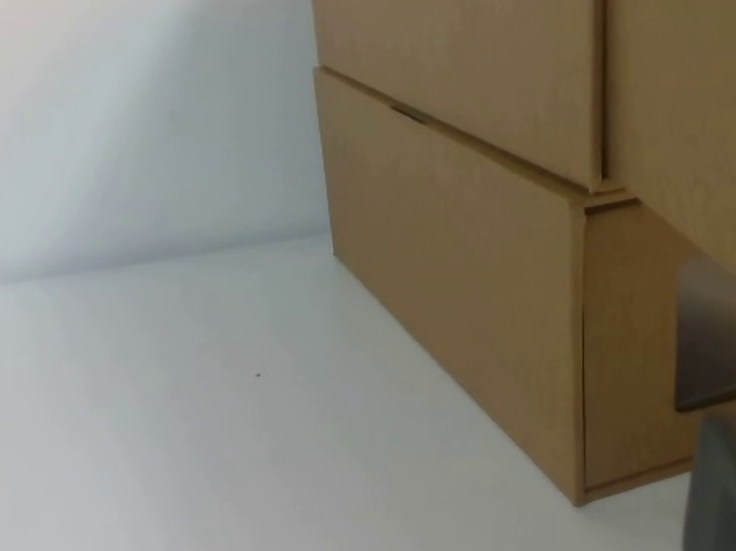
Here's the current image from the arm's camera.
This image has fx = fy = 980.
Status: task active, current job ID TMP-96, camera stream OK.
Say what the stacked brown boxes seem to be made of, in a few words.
Brown cardboard
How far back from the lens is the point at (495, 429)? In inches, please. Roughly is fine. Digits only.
17
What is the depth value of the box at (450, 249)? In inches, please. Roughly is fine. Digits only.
18
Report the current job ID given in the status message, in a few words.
TMP-96
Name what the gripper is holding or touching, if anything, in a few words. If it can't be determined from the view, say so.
Can't tell from this view
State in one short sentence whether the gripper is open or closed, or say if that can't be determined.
It can't be determined, because not enough of the gripper is clearly visible.
